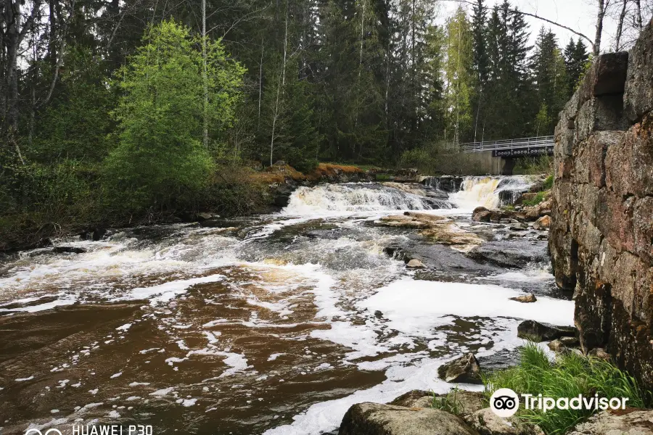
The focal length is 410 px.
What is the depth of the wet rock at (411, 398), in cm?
357.2
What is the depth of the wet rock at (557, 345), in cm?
452.3
